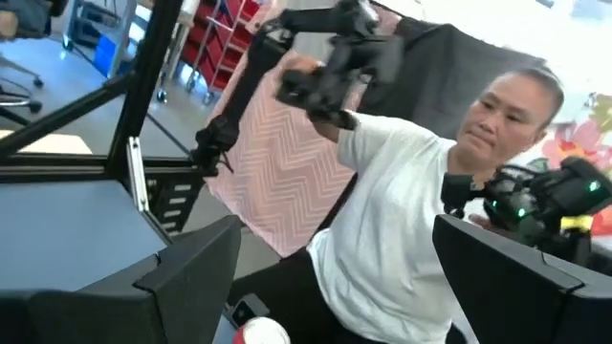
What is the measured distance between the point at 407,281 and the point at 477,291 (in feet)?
1.697

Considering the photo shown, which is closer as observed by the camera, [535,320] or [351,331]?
[535,320]

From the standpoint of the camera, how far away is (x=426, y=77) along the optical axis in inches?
51.43

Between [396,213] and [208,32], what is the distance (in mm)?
3375

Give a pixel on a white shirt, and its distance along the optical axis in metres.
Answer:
(402, 220), 0.564 metres

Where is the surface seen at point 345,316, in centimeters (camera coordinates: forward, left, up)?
(60.1, -7.1, -27.9)

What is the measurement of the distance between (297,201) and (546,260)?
4.441 ft

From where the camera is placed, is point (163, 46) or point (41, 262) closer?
point (41, 262)

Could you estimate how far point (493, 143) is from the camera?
1.669 ft

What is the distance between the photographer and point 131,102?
0.565 metres

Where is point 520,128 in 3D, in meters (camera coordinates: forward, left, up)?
(0.495, -0.343, 0.074)

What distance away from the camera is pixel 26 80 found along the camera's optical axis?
1933 millimetres

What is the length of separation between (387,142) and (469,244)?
55.7 cm

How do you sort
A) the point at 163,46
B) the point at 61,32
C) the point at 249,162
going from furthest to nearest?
the point at 61,32 → the point at 249,162 → the point at 163,46

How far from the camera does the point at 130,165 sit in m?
0.594

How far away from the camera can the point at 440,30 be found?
4.292ft

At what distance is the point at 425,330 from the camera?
1.852 ft

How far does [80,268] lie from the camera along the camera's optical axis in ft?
1.434
